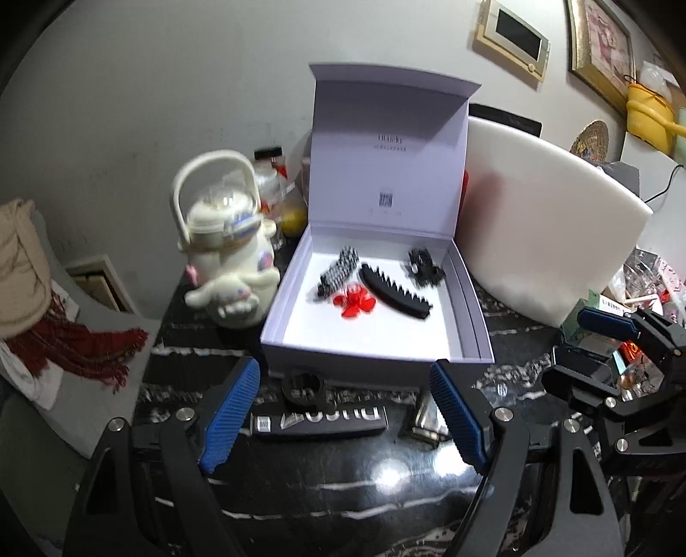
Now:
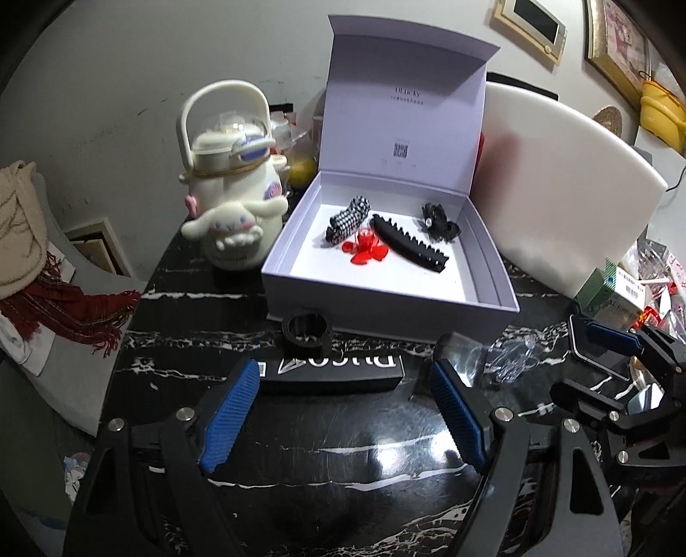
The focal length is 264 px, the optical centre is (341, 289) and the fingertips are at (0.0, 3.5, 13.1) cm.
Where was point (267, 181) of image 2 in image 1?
[259, 252]
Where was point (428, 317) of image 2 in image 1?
[412, 369]
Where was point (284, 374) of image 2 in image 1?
[285, 429]
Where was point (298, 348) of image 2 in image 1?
[296, 406]
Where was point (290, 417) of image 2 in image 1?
[292, 460]
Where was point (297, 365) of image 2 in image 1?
[296, 421]
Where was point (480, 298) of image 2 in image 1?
[463, 346]
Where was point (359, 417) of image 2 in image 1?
[351, 459]
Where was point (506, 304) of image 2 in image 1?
[485, 355]
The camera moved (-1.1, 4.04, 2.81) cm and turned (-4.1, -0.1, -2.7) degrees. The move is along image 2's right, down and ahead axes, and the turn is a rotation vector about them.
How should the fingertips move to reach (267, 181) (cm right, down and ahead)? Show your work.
In image 1: (259, 252)
Lens distortion: too large to triangulate
Estimated depth ≈ 22.1 cm
Right of the camera ≈ -6.8 cm
Down from the camera ≈ -9.9 cm
From the fingertips = (right, down, depth) - fingertips = (-6.8, -9.9, 22.1) - (0.0, 3.5, 13.1) = (-6.8, -13.4, 9.0) cm
Between the fingers? no
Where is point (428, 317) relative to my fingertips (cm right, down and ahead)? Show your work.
In image 1: (412, 369)
Lens distortion: too large to triangulate
Estimated depth ≈ 20.9 cm
Right of the camera ≈ 7.2 cm
Down from the camera ≈ 2.3 cm
From the fingertips = (right, down, depth) - fingertips = (7.2, 2.3, 20.9) - (0.0, 3.5, 13.1) = (7.2, -1.2, 7.8) cm
Between the fingers? no
